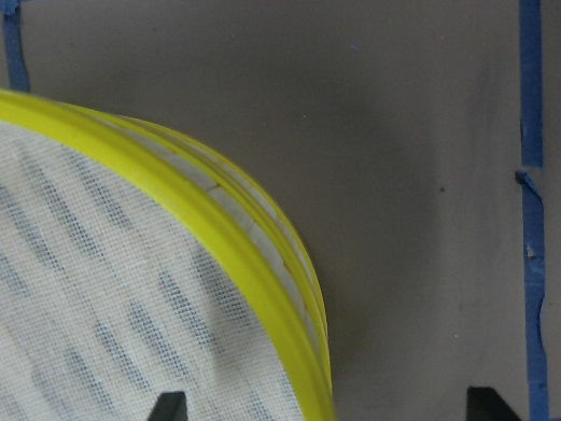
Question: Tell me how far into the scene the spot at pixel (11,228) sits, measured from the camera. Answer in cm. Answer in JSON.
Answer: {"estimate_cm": 16}

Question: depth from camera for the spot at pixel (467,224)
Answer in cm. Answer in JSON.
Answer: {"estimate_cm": 24}

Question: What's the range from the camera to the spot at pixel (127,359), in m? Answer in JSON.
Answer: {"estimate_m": 0.16}

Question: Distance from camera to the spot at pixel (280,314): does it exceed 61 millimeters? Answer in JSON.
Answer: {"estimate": true}

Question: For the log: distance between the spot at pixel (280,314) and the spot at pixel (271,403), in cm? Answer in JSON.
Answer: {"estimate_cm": 6}

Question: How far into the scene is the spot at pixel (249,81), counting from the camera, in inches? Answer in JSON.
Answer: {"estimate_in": 9}

